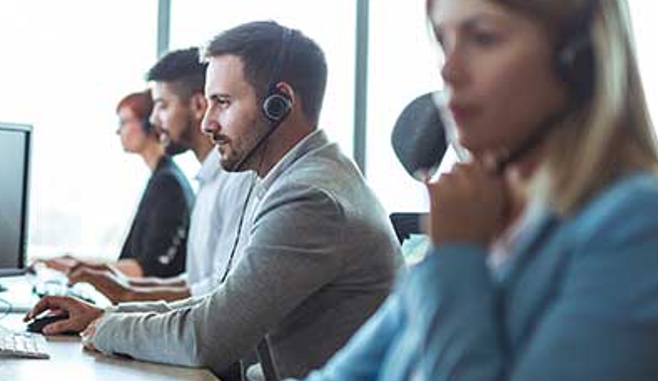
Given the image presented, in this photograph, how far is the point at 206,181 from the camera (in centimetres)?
390

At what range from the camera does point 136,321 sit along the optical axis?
219 centimetres

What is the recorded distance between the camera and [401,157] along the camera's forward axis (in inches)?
88.0

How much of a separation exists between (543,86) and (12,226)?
85.8 inches

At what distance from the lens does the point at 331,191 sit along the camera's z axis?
7.33ft

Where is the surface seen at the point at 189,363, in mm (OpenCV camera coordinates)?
(-239, 297, 2118)

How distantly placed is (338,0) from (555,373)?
187 inches

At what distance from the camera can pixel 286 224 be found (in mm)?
2164

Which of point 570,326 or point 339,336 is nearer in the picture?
point 570,326

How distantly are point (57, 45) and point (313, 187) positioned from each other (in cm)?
356

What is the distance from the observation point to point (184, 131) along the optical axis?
413 centimetres

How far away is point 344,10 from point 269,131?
3.12 meters

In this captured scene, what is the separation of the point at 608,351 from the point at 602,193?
141 millimetres

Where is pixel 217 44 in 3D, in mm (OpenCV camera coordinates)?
(-241, -318, 2671)

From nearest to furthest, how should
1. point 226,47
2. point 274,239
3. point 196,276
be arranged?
point 274,239, point 226,47, point 196,276

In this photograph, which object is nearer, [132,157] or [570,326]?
[570,326]

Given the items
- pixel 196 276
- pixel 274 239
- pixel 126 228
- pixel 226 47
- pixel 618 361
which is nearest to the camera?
pixel 618 361

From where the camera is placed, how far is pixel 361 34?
5.61 metres

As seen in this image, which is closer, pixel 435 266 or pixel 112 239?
pixel 435 266

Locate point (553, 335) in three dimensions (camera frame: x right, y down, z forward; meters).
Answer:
(0.17, 0.11, 0.99)

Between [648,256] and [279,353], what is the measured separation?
1.31m

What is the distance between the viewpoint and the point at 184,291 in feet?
11.1

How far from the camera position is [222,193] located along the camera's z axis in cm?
367
